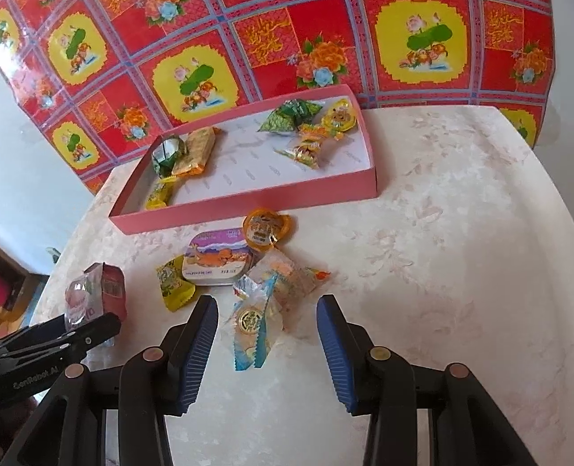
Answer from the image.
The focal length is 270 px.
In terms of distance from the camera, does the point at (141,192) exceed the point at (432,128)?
Yes

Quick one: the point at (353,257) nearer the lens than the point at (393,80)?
Yes

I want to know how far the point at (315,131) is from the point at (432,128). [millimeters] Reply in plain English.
Around 133 millimetres.

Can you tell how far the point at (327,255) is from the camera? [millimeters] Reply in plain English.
200 millimetres, roughly.

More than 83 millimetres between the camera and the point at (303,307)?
Yes

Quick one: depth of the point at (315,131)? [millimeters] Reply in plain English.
Roughly 259 millimetres from the viewpoint.

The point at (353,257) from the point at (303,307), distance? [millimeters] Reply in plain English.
Approximately 51 millimetres.

